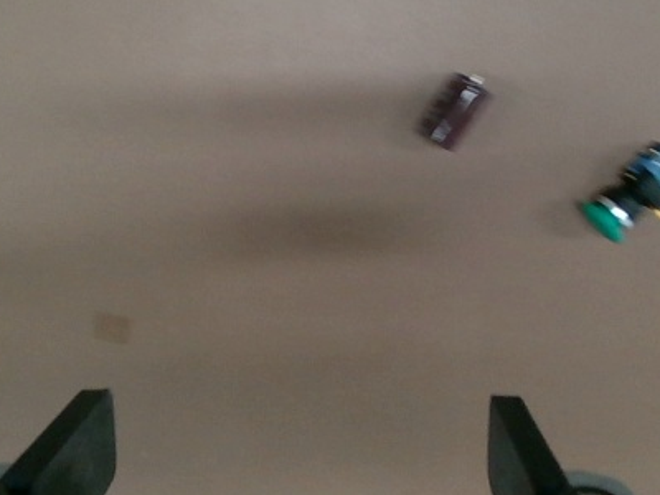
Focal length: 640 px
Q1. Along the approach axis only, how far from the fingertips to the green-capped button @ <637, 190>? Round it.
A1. Ignoring sideways offset, the green-capped button @ <637, 190> is ahead of the fingertips along the tool axis by 0.31 m.

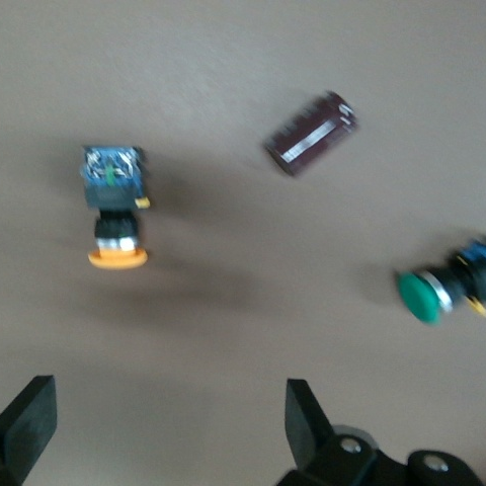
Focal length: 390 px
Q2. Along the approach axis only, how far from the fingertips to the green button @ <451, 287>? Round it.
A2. Ignoring sideways offset, the green button @ <451, 287> is ahead of the fingertips along the tool axis by 0.10 m.

